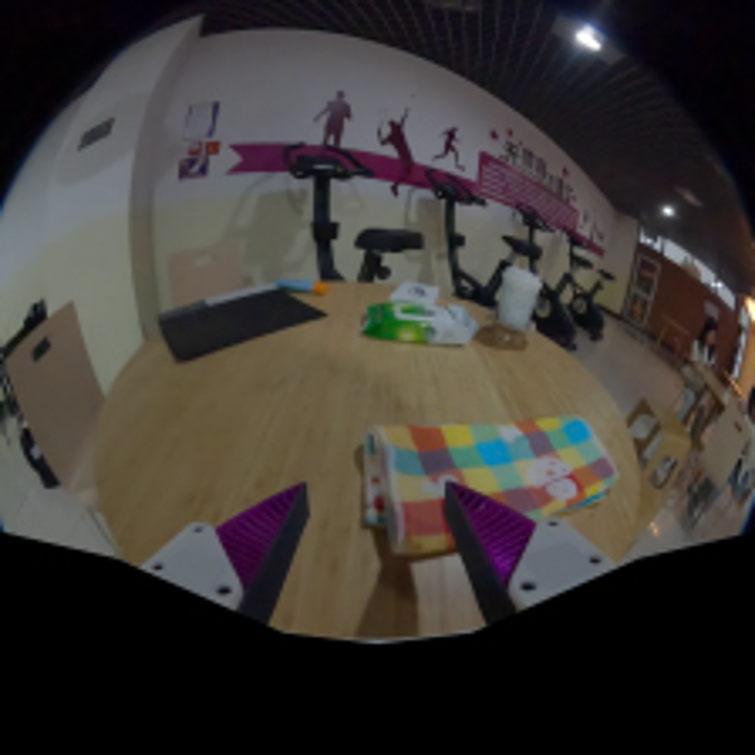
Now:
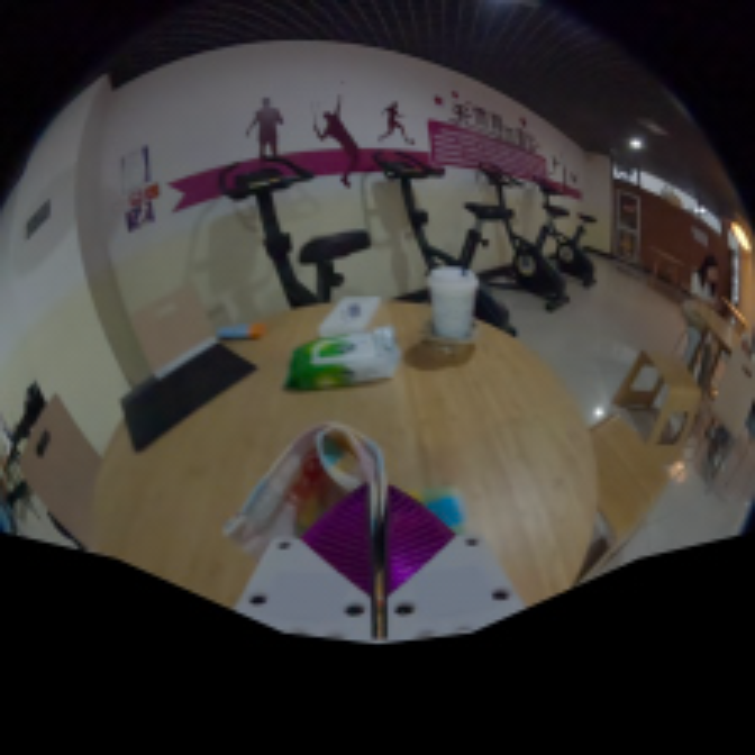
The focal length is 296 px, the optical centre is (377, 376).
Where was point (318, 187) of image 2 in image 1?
[368, 188]
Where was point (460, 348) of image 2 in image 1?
[518, 339]
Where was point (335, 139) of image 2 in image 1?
[394, 148]
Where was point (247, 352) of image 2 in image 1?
[312, 301]
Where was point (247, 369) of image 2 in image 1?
[315, 314]
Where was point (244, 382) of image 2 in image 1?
[313, 323]
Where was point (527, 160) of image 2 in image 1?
[562, 209]
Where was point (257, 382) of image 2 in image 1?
[330, 325]
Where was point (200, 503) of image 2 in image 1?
[272, 415]
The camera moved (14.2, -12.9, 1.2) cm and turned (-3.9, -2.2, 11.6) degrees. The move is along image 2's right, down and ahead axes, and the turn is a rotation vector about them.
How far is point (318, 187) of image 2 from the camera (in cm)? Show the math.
Same point in image 1: (368, 188)
Lens distortion: too large to triangulate
Depth ≈ 180.0 cm
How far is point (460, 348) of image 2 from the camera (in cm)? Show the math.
Same point in image 1: (518, 339)
Lens distortion: too large to triangulate
Depth ≈ 54.8 cm
